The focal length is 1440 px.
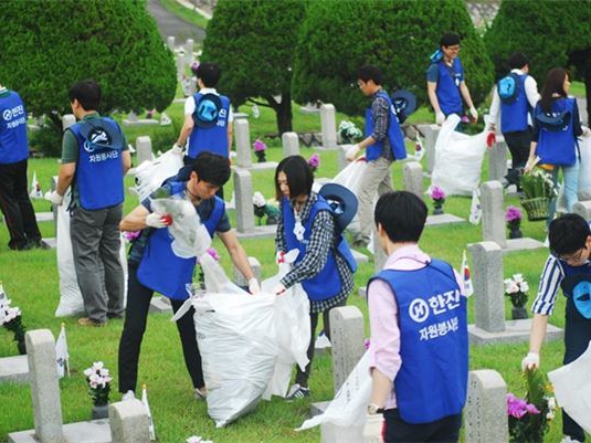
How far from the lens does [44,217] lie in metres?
16.5

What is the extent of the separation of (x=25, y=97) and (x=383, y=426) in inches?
588

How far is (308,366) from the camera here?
9.56 metres

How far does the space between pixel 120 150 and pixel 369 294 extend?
5.69 m

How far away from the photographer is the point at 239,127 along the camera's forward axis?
19.8 meters

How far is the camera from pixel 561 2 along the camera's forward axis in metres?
22.3

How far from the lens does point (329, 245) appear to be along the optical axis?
915cm

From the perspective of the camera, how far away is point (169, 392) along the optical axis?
9.87 meters

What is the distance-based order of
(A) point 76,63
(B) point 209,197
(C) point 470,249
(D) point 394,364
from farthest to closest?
(A) point 76,63 > (C) point 470,249 > (B) point 209,197 > (D) point 394,364

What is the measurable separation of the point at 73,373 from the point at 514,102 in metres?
7.76

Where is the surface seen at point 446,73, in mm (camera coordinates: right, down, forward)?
(1785, -1746, 17028)

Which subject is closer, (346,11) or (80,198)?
(80,198)

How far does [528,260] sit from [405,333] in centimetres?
750

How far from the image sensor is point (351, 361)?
8.34m

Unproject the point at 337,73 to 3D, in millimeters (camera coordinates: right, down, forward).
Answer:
(629, -2219, 21630)

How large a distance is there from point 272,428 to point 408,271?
9.75 feet

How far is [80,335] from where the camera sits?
11458mm

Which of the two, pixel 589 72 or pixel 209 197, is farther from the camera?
pixel 589 72

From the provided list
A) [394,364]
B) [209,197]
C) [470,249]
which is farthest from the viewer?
[470,249]

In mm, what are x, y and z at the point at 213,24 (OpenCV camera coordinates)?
(-1322, -3179, 23320)

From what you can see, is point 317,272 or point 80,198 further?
point 80,198

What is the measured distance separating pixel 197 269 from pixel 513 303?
253cm

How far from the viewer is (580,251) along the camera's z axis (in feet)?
25.2
